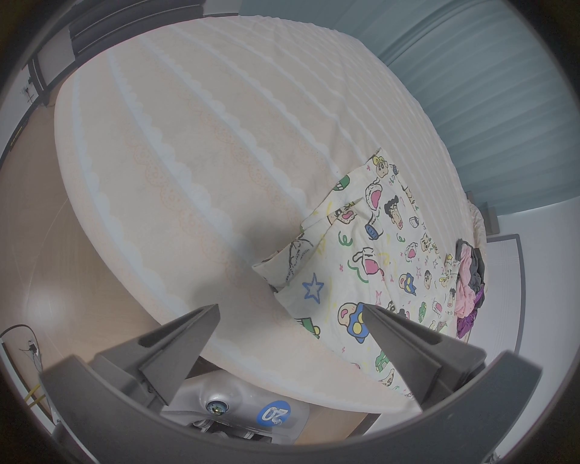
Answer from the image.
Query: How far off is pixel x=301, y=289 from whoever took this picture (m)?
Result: about 0.123 m
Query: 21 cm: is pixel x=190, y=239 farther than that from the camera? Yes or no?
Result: no
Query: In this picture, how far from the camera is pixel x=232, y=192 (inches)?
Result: about 5.3 in
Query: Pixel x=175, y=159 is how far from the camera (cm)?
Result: about 11.8 cm
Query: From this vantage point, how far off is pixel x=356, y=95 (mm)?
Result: about 268 mm
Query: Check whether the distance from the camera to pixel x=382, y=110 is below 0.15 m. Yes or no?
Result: no
